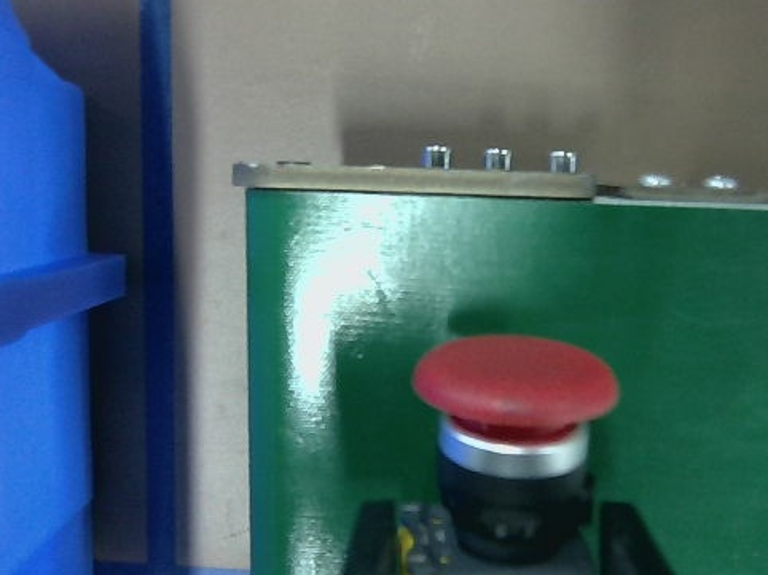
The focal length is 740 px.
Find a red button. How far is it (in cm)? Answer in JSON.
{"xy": [504, 386], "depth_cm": 13.9}
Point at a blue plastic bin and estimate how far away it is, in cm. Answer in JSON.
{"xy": [19, 279], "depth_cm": 18.2}
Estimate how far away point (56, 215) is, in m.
0.213
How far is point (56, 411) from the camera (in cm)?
22.2
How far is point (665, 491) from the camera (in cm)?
17.5
